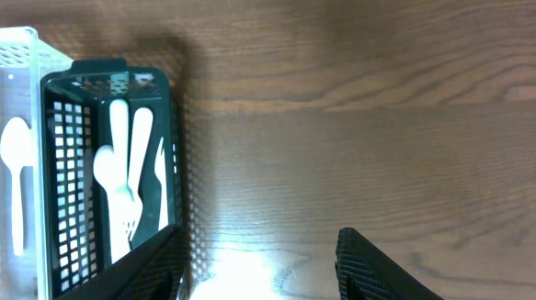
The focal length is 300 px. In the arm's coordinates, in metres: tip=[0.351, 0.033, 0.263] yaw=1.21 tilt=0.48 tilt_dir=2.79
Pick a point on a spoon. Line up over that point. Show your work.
Spoon: at (16, 138)
Spot straight below the gripper: (262, 180)
Gap right in the image ≈ -0.302 m
Gap up in the image ≈ 0.051 m
Image right, in the arm's axes = (cos(yaw), sin(yaw)) = (cos(1.21), sin(1.21)) = (0.353, 0.936)
Image up, in the arm's axes = (-sin(yaw), cos(yaw)) = (-0.936, 0.353)
Move = gap right * image right + gap up * image up = -0.302 * (0.353, 0.936) + 0.051 * (-0.936, 0.353) = (-0.154, -0.265) m
Goal = tip + move = (0.351, 0.033) + (-0.154, -0.265) = (0.197, -0.232) m
Length of the move = sqrt((-0.154)^2 + (-0.265)^2) = 0.306 m
Lined up already (within 0.02 m)? 0.306 >= 0.02, so no
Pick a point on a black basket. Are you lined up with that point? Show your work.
Black basket: at (81, 89)
Spot straight below the gripper: (262, 180)
Gap right in the image ≈ -0.194 m
Gap up in the image ≈ 0.101 m
Image right, in the arm's axes = (cos(yaw), sin(yaw)) = (cos(1.21), sin(1.21)) = (0.353, 0.936)
Image up, in the arm's axes = (-sin(yaw), cos(yaw)) = (-0.936, 0.353)
Move = gap right * image right + gap up * image up = -0.194 * (0.353, 0.936) + 0.101 * (-0.936, 0.353) = (-0.163, -0.146) m
Goal = tip + move = (0.351, 0.033) + (-0.163, -0.146) = (0.188, -0.113) m
Length of the move = sqrt((-0.163)^2 + (-0.146)^2) = 0.219 m
Lined up (within 0.02 m)? 0.219 >= 0.02, so no
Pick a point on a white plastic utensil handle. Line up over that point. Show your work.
White plastic utensil handle: at (144, 116)
Spot straight below the gripper: (262, 180)
Gap right in the image ≈ -0.141 m
Gap up in the image ≈ 0.076 m
Image right, in the arm's axes = (cos(yaw), sin(yaw)) = (cos(1.21), sin(1.21)) = (0.353, 0.936)
Image up, in the arm's axes = (-sin(yaw), cos(yaw)) = (-0.936, 0.353)
Move = gap right * image right + gap up * image up = -0.141 * (0.353, 0.936) + 0.076 * (-0.936, 0.353) = (-0.121, -0.105) m
Goal = tip + move = (0.351, 0.033) + (-0.121, -0.105) = (0.230, -0.072) m
Length of the move = sqrt((-0.121)^2 + (-0.105)^2) = 0.160 m
Lined up already (within 0.02 m)? 0.160 >= 0.02, so no
